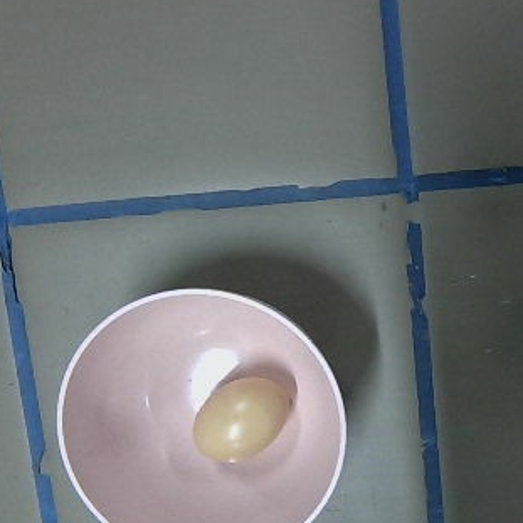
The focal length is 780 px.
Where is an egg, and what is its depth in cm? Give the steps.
Pixel: (241, 417)
Endpoints: (220, 460), (260, 379)
Apparent size = √((260 - 220)² + (460 - 379)²) = 90 px
Physical size ≈ 5.1 cm
Depth = focal length · physical size / apparent size = 780 · 5.1 / 90 = 44.2 cm
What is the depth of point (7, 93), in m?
0.445
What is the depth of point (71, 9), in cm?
43.6
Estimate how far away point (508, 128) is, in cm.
44.3
